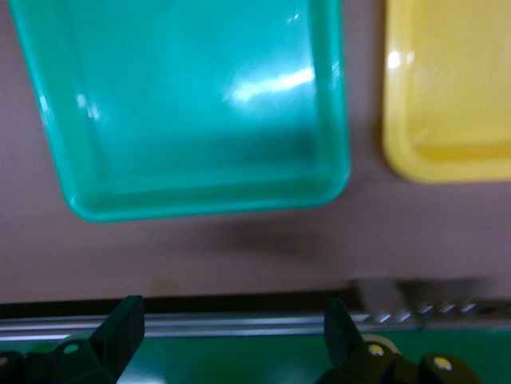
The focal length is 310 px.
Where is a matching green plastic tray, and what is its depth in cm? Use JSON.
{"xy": [184, 107], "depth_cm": 26.8}
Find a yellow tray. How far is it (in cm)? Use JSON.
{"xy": [448, 112], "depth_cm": 24.3}
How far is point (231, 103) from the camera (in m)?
0.262
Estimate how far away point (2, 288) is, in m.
0.346
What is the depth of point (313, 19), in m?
0.233
